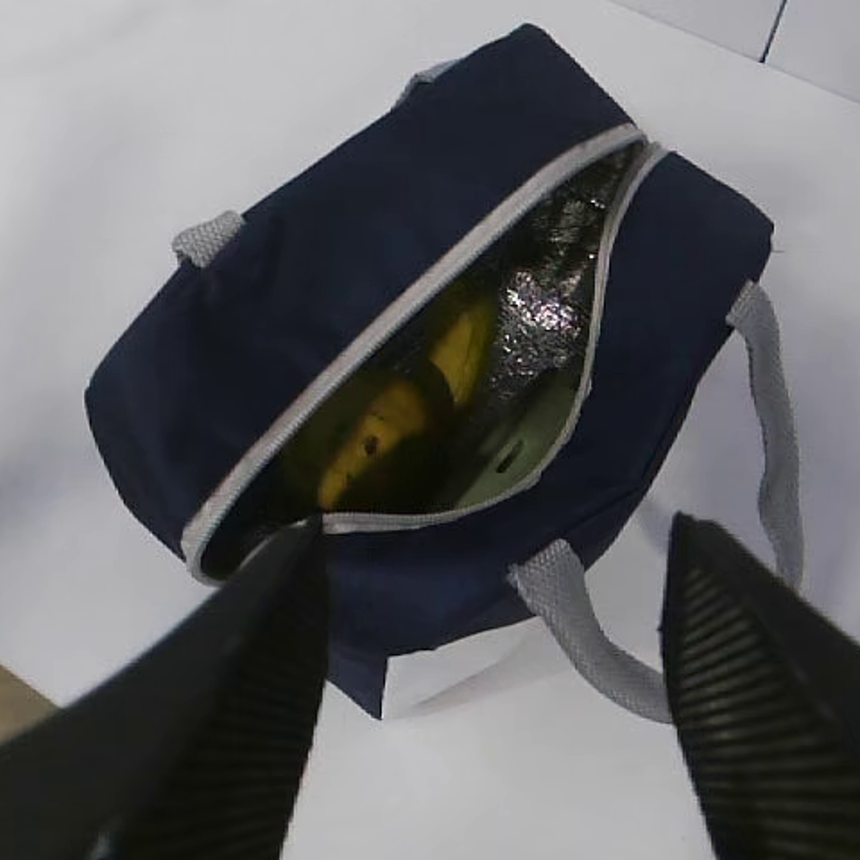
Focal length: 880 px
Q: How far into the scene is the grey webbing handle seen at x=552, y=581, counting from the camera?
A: 24.9cm
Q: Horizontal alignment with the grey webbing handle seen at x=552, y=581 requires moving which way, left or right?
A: right
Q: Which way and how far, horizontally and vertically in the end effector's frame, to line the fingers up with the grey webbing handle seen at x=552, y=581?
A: right: 1.8cm / down: 7.8cm
